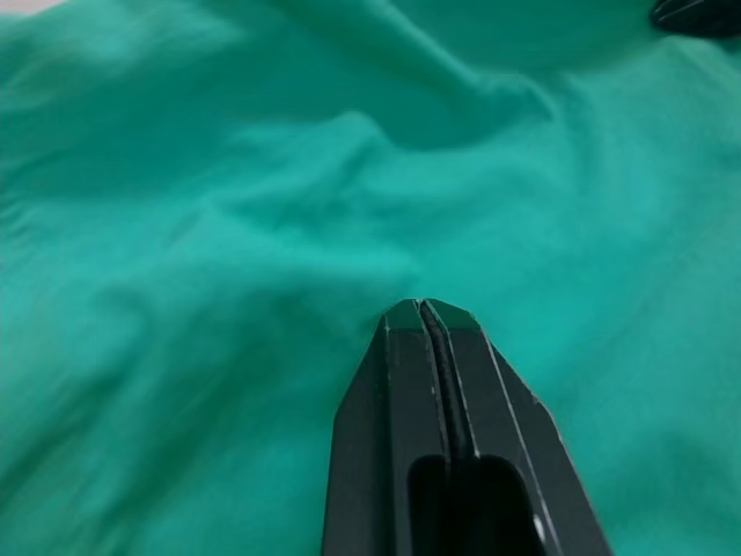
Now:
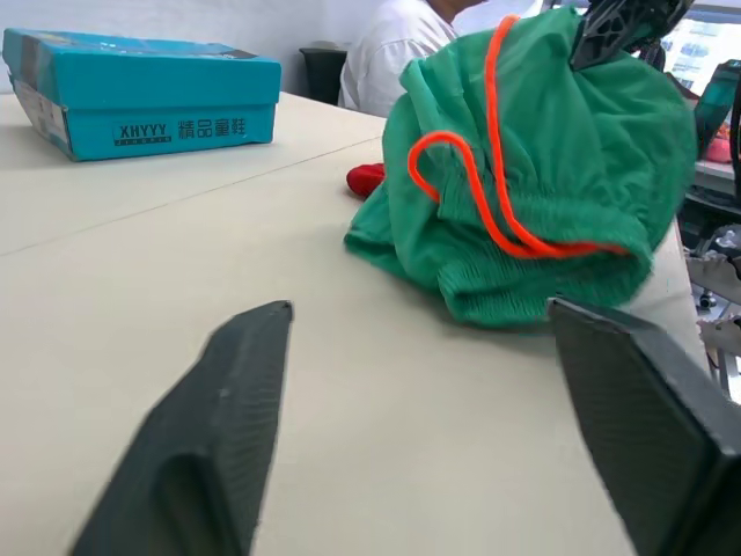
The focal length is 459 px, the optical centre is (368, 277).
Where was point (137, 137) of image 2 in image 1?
out of view
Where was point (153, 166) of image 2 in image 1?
out of view
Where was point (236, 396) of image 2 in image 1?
on the gripper
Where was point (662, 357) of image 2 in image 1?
on the gripper
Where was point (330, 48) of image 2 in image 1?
out of view
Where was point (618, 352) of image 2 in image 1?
on the gripper
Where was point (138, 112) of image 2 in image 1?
out of view
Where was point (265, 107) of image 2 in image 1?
out of view
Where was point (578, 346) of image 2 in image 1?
on the gripper
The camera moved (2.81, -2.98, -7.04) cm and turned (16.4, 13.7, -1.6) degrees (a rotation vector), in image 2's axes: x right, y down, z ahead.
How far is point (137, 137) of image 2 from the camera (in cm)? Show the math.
In image 1: out of view, so can't triangulate
Depth by eye ≈ 42.5 cm
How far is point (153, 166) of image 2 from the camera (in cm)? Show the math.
In image 1: out of view, so can't triangulate
Depth by eye ≈ 42.9 cm
